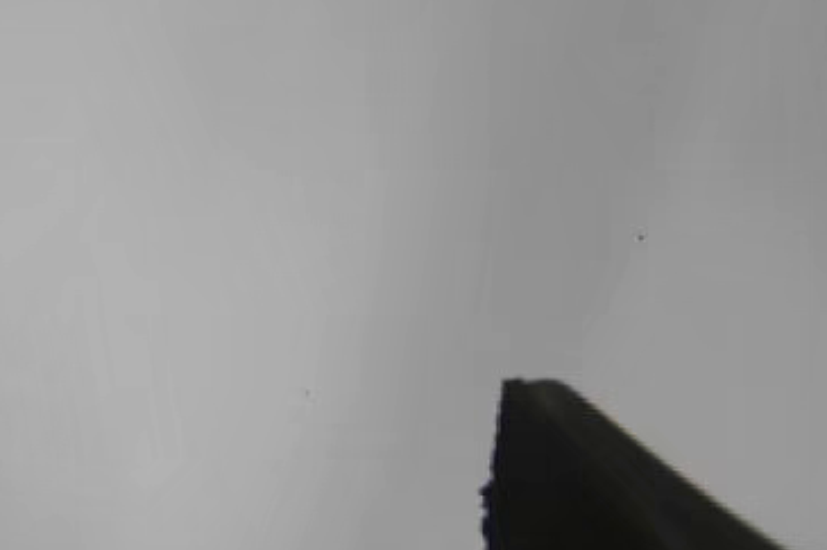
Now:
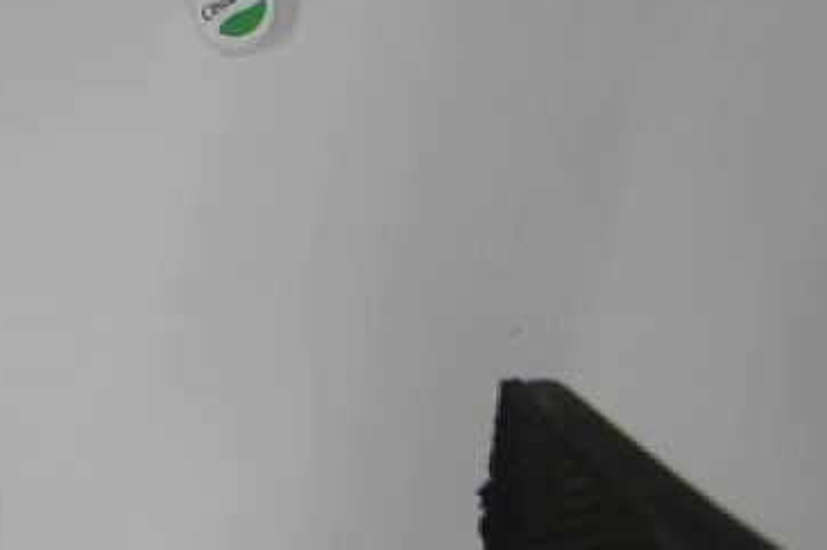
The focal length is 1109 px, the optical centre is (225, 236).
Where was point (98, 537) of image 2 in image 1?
[99, 452]
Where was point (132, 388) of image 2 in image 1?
[136, 284]
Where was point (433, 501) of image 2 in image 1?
hidden
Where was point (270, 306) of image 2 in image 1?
[314, 186]
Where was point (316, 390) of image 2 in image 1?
[369, 292]
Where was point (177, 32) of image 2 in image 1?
out of view
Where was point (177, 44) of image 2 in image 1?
out of view
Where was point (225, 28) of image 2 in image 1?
out of view
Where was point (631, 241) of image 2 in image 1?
[818, 104]
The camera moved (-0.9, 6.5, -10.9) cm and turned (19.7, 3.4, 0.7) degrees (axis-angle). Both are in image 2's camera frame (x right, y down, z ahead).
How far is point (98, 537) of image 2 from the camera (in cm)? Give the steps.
Match in image 1: (99, 452)
Lens distortion: small
Corrected for the turn = (99, 452) rotated by (-19.7, -3.4, -0.7) degrees = (14, 902)
Shift in y = 902 − 537 = 365 px
Pixels from centre = 902 − 236 = 666 px
Depth = (focal length × move down − pixels from centre × move ahead) ÷ shift = (1109 × 6.5 − 666 × (-10.9)) ÷ 365 = (7208.5 − (-7259.4)) ÷ 365 = 14467.9 ÷ 365 = 39.6 cm
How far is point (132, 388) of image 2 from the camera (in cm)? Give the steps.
Match in image 1: (136, 284)
Lens distortion: small
Corrected for the turn = (136, 284) rotated by (-19.7, -3.4, -0.7) degrees = (62, 692)
Shift in y = 692 − 388 = 304 px
Pixels from centre = 692 − 236 = 456 px
Depth = (focal length × move down − pixels from centre × move ahead) ÷ shift = (1109 × 6.5 − 456 × (-10.9)) ÷ 304 = (7208.5 − (-4970.4)) ÷ 304 = 12178.9 ÷ 304 = 40.1 cm
